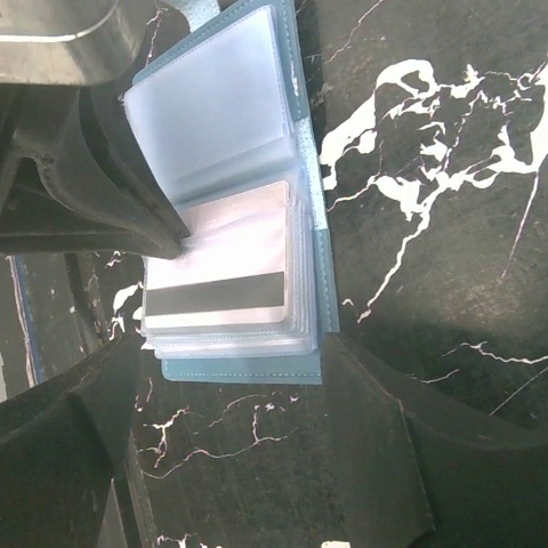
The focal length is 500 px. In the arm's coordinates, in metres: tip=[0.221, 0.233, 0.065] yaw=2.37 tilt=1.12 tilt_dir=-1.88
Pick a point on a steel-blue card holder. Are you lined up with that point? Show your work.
Steel-blue card holder: pixel (242, 368)
Where the gripper would land if it went straight down: (306, 336)
Gap right in the image ≈ -0.040 m
Gap up in the image ≈ -0.015 m
Image right, in the arm's axes = (cos(yaw), sin(yaw)) = (cos(2.37), sin(2.37)) = (-0.717, 0.697)
Image up, in the arm's axes = (-sin(yaw), cos(yaw)) = (-0.697, -0.717)
Move = gap right × image right + gap up × image up = -0.040 × (-0.717, 0.697) + (-0.015) × (-0.697, -0.717) = (0.039, -0.017) m
Target = tip + move = (0.221, 0.233) + (0.039, -0.017) = (0.260, 0.216) m
Distance to move = √(0.039² + (-0.017)²) = 0.043 m
Lined up (within 0.02 m)? 0.043 ≥ 0.02, so no
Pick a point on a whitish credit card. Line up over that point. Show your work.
Whitish credit card: pixel (219, 290)
Where the gripper would land if it went straight down: (306, 336)
Gap right in the image ≈ -0.040 m
Gap up in the image ≈ 0.018 m
Image right, in the arm's axes = (cos(yaw), sin(yaw)) = (cos(2.37), sin(2.37)) = (-0.717, 0.697)
Image up, in the arm's axes = (-sin(yaw), cos(yaw)) = (-0.697, -0.717)
Move = gap right × image right + gap up × image up = -0.040 × (-0.717, 0.697) + 0.018 × (-0.697, -0.717) = (0.016, -0.041) m
Target = tip + move = (0.221, 0.233) + (0.016, -0.041) = (0.237, 0.192) m
Distance to move = √(0.016² + (-0.041)²) = 0.044 m
Lined up before the move (within 0.02 m)? 0.044 ≥ 0.02, so no
